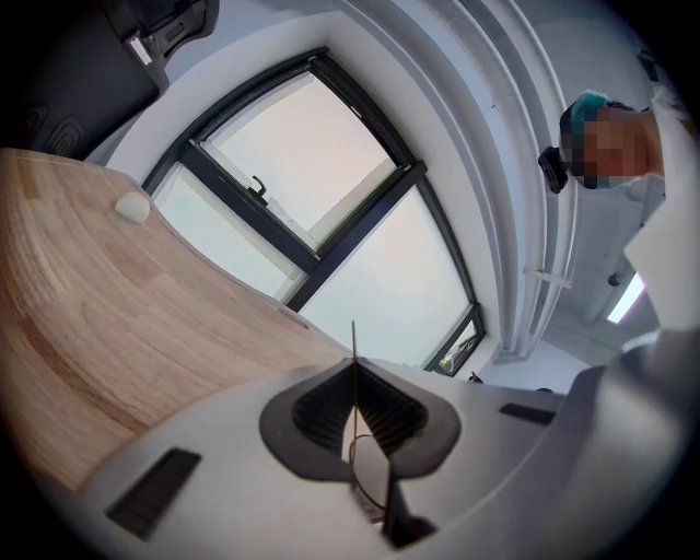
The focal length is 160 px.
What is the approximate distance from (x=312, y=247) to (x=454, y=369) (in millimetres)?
2540

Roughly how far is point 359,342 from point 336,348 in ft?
2.120

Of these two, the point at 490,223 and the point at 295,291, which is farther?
the point at 490,223

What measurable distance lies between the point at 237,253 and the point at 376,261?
0.740m

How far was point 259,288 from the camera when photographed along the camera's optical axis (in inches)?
29.25

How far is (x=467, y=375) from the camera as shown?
1.857 meters

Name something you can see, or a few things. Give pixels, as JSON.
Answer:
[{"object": "thin golden spoon", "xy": [352, 340]}]

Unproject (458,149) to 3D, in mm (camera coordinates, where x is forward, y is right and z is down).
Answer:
(598, 529, -637)

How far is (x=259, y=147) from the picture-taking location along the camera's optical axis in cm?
56.1

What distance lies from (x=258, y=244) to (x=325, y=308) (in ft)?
1.636

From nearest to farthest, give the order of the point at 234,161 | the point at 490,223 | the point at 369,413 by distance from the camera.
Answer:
1. the point at 369,413
2. the point at 234,161
3. the point at 490,223

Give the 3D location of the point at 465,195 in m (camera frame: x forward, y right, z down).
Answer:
(0.773, 0.654, -0.480)

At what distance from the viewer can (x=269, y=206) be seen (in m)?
0.661

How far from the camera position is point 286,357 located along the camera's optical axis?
0.286m

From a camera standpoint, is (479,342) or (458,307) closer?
(458,307)

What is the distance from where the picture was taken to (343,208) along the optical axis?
806 millimetres

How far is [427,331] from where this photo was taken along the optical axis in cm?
142.9

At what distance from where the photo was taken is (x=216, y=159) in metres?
0.487
